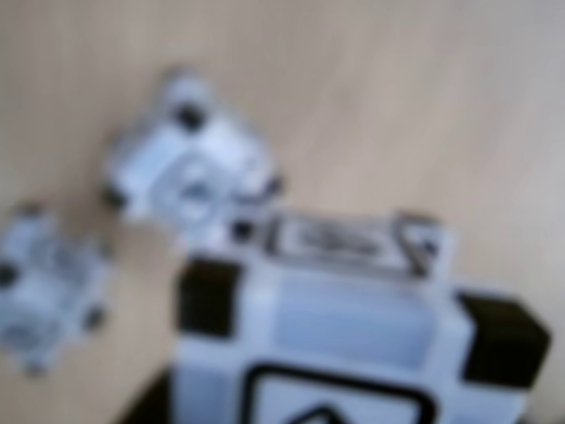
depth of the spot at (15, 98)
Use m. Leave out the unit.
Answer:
0.167
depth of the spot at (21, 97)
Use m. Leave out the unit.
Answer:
0.167
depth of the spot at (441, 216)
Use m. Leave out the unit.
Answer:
0.175
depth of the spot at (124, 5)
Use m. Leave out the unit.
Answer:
0.153
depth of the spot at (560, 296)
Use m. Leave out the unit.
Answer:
0.185
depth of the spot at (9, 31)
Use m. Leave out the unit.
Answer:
0.157
